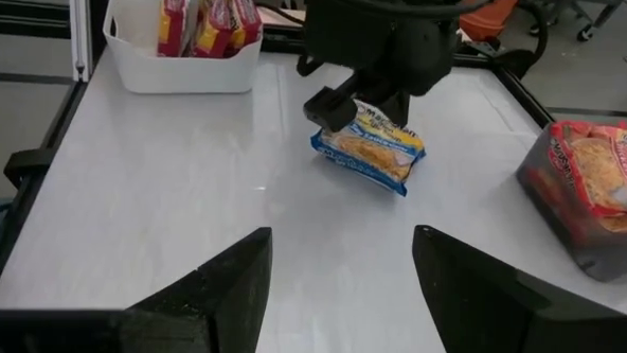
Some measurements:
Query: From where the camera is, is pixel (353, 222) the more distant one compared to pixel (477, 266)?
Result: Yes
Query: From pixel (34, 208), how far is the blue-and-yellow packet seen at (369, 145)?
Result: About 35.5 centimetres
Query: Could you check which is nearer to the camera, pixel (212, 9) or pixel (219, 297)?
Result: Pixel (219, 297)
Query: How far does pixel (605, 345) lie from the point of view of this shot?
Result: About 4.5 centimetres
